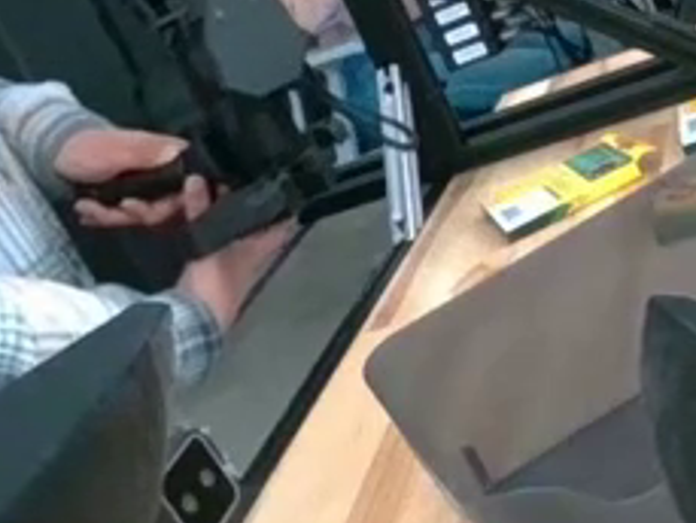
What's the camera depth reading for the surface at x=612, y=366? A rough figure will do.
Answer:
43 centimeters
What's the camera depth reading for the surface at x=597, y=332? A rough figure will do.
Answer:
42 centimeters
What's the camera depth reading for the surface at x=186, y=13? A rough figure will do.
Answer:
58 centimeters
What's the camera depth reading for the surface at x=156, y=4? A rough figure will do.
Answer:
60 centimeters
What's the camera depth reading for the surface at x=211, y=47? A rough figure will do.
Answer:
57 centimeters
What's the camera depth reading for the surface at x=59, y=263? A rough figure will do.
Answer:
75 centimeters
Is the gap between the camera and the surface at x=548, y=259 smaller than 98 centimeters? Reply YES or NO.
Answer:
YES
